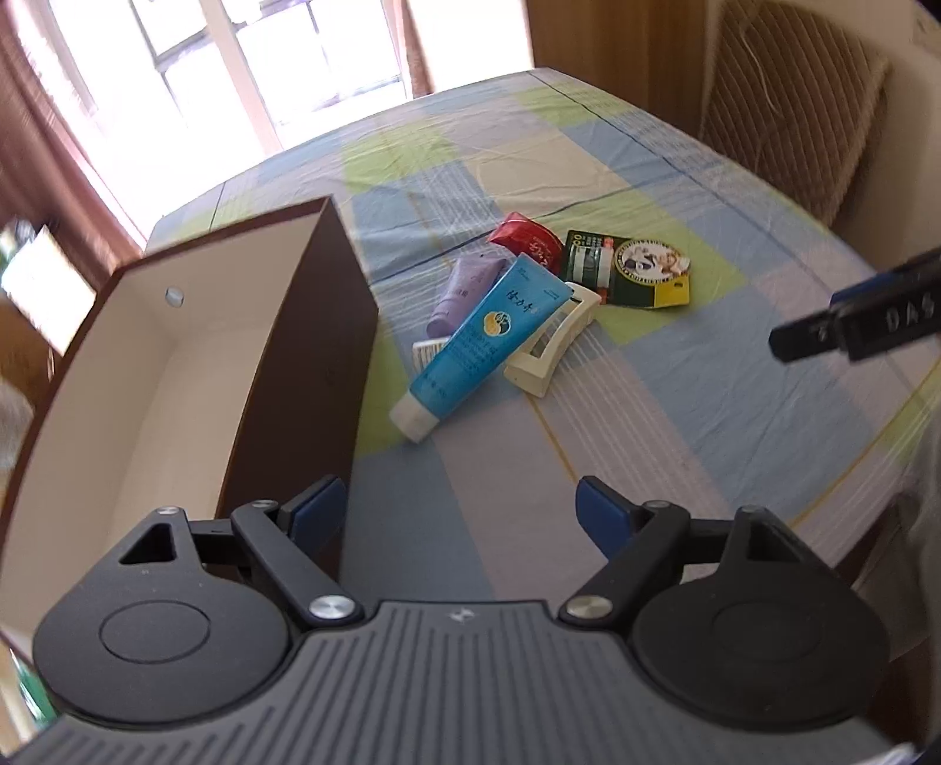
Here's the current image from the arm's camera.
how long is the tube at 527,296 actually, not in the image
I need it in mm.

140 millimeters

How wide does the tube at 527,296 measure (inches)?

1.4 inches

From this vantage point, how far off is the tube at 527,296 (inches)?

11.0 inches

